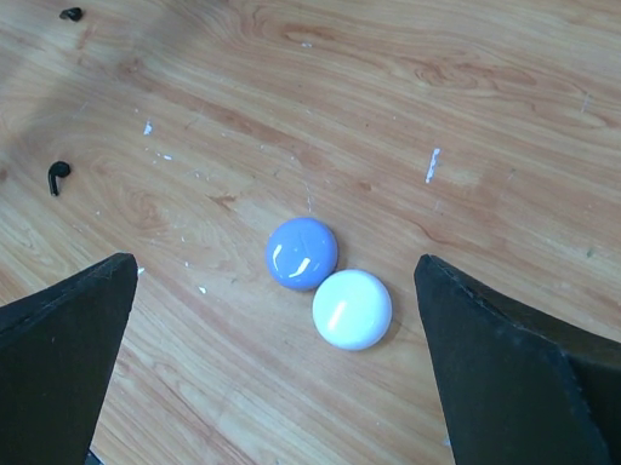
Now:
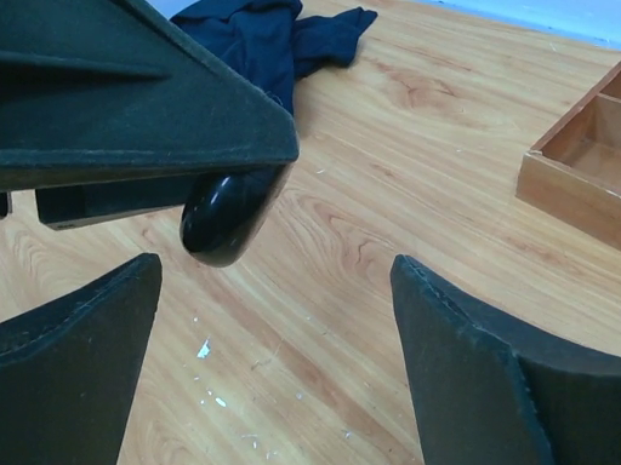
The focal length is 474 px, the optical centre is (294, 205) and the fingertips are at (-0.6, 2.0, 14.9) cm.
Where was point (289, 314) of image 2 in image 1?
[207, 82]
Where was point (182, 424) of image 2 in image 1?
[143, 180]
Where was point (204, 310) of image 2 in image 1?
[141, 101]
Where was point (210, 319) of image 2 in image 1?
[147, 106]
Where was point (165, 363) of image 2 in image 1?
[122, 147]
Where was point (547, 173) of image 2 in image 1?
out of view
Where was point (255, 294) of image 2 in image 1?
[177, 77]
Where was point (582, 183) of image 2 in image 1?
out of view
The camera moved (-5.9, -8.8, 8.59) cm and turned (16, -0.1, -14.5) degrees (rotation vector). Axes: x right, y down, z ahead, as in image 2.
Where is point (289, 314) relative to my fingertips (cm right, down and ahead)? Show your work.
Match in image 1: (207, 82)
Lens distortion: small
Without the rotation = (207, 82) rotated by (-16, 0.1, 14.5) degrees = (227, 199)
Disparity in y = 199 - 314 = -115 px
Pixels from centre = 199 - 205 = -6 px
Depth = (focal length × move down - pixels from centre × move ahead) / disparity = (474 × (-8.8) - (-6) × 8.59) / (-115) = (-4171.2 - (-51.54)) / (-115) = -4119.66 / (-115) = 35.8 cm
Right of the camera = (x - centre x) × depth / focal length = (289 - 294) × 35.8 / 474 = -0.4 cm
Down from the camera = (y - centre y) × depth / focal length = (314 - 205) × 35.8 / 474 = 8.2 cm
Offset = (right, down, depth) - fingertips = (-0.4, 8.2, 35.8) - (-0.6, 2.0, 14.9) = (0.2, 6.2, 20.9) cm
Between the fingers? no
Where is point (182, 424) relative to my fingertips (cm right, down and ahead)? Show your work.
Match in image 1: (143, 180)
Lens distortion: small
Without the rotation = (143, 180) rotated by (-16, 0.1, 14.5) degrees = (136, 275)
Disparity in y = 275 - 424 = -149 px
Pixels from centre = 275 - 205 = 70 px
Depth = (focal length × move down - pixels from centre × move ahead) / disparity = (474 × (-8.8) - 70 × 8.59) / (-149) = (-4171.2 - 601.3) / (-149) = -4772.5 / (-149) = 32.0 cm
Right of the camera ≈ -7.7 cm
Down from the camera ≈ 15.0 cm
Offset = (right, down, depth) - fingertips = (-7.7, 15.0, 32.0) - (-0.6, 2.0, 14.9) = (-7.1, 13.0, 17.1) cm
Between the fingers? no
